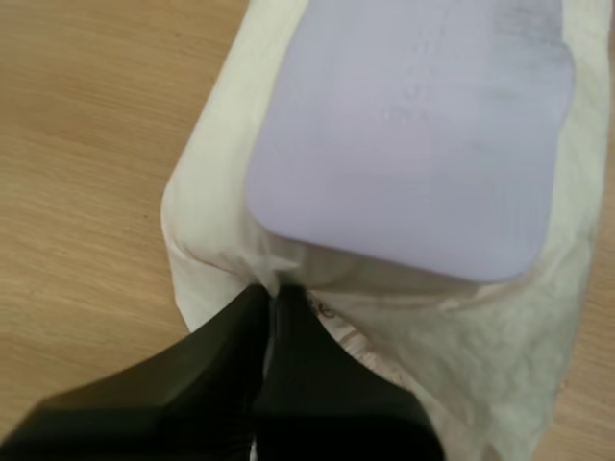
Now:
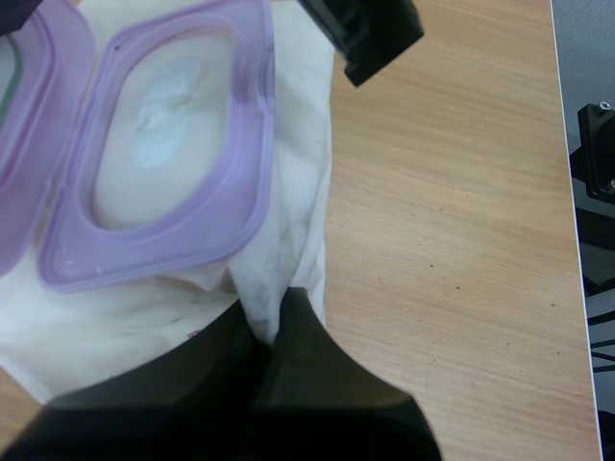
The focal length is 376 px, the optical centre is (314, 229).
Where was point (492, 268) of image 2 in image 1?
out of view
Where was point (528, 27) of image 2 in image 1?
out of view
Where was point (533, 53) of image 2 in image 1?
out of view
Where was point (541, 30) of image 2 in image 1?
out of view
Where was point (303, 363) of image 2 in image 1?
on the gripper
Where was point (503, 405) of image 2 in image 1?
out of view
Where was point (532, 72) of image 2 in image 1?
out of view
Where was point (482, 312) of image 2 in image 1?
out of view
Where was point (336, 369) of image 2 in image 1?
on the gripper
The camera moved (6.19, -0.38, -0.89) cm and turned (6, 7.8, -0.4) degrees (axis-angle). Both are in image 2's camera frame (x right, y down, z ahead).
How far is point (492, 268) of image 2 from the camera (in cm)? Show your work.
Same point in image 1: out of view, so can't triangulate
Depth ≈ 19.8 cm
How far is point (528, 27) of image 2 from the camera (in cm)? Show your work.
Same point in image 1: out of view, so can't triangulate
Depth ≈ 29.9 cm
